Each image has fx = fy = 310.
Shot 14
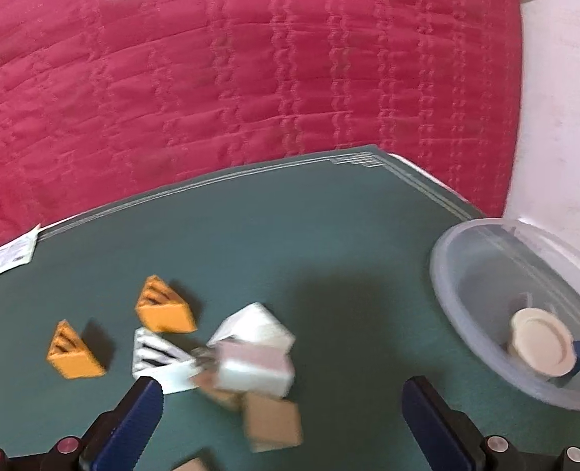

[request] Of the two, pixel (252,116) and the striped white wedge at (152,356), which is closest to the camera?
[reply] striped white wedge at (152,356)
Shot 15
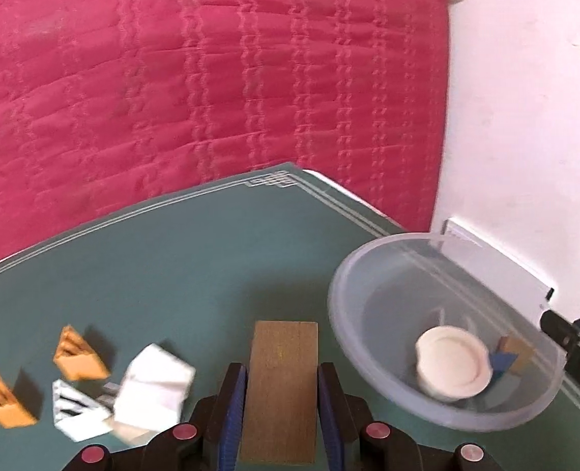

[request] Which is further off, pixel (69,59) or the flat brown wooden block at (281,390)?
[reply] pixel (69,59)
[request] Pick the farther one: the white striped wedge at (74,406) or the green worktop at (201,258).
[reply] green worktop
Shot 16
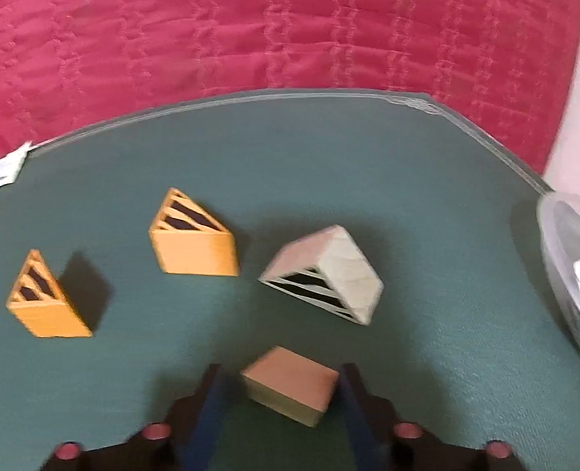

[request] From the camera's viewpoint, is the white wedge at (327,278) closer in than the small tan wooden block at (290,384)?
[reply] no
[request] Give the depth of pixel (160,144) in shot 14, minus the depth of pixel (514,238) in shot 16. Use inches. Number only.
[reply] 10.9
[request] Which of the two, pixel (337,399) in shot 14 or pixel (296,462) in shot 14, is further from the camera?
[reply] pixel (337,399) in shot 14
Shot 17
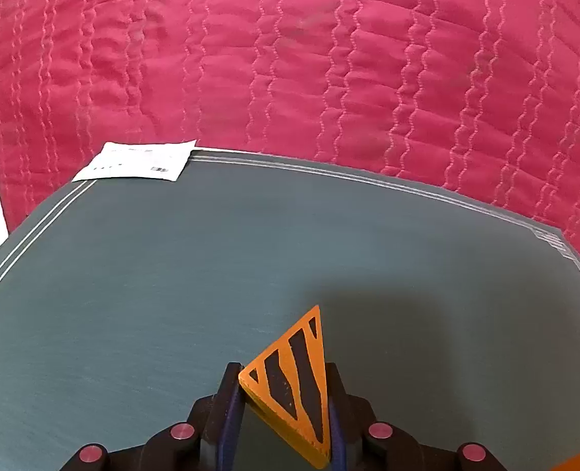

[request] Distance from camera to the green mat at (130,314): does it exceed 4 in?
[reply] yes
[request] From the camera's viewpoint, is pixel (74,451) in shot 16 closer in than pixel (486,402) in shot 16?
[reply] yes
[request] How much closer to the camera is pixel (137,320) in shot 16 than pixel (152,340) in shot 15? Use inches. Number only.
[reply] 4.2
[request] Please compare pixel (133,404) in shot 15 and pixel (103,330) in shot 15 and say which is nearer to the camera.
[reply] pixel (133,404) in shot 15
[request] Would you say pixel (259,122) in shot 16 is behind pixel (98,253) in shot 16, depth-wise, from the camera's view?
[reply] yes
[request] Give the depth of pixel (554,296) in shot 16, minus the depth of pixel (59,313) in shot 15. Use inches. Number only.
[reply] -4.4
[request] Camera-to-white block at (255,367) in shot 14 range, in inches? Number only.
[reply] 6.7
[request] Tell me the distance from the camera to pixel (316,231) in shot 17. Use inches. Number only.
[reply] 11.0
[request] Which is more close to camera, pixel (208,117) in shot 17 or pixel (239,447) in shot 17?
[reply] pixel (239,447) in shot 17
